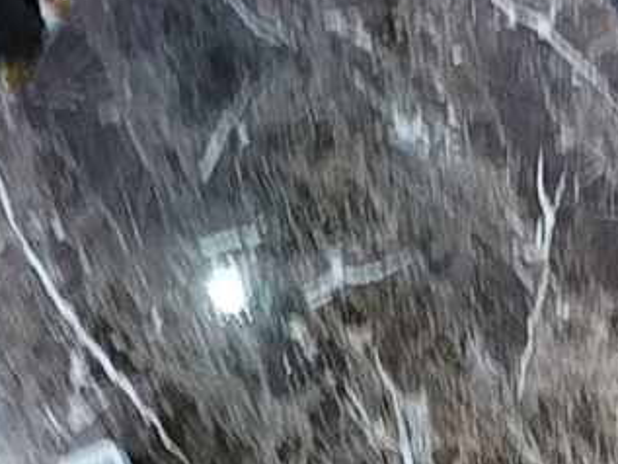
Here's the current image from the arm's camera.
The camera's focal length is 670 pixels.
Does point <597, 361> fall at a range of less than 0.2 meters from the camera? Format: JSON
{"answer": false}
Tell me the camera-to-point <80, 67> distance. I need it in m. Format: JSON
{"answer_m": 0.483}
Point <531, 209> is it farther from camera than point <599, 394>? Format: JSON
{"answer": true}
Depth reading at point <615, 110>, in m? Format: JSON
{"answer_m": 0.460}
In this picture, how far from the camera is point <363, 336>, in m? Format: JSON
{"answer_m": 0.381}
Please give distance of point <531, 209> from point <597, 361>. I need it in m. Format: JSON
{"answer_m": 0.109}
